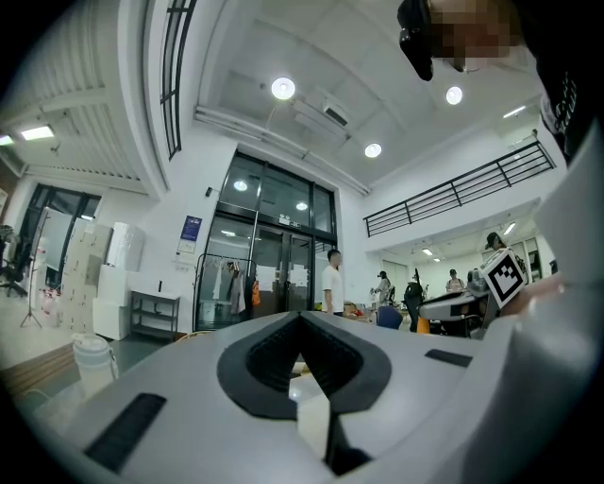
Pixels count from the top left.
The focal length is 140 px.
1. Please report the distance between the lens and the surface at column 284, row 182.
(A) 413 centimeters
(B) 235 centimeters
(A) 413 centimeters
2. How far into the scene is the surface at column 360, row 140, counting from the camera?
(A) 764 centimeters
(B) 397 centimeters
(B) 397 centimeters
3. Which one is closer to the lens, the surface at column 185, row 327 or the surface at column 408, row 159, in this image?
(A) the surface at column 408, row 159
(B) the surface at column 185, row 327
(B) the surface at column 185, row 327
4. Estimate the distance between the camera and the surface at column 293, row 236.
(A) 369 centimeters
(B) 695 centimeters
(A) 369 centimeters
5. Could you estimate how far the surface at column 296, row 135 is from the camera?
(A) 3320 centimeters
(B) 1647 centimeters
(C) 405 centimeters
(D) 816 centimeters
(C) 405 centimeters
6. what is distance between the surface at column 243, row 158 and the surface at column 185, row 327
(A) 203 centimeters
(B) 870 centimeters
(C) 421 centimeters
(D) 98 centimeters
(C) 421 centimeters
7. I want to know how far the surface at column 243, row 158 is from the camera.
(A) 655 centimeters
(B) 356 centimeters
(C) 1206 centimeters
(B) 356 centimeters
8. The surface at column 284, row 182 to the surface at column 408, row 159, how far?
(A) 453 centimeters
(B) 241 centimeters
(A) 453 centimeters
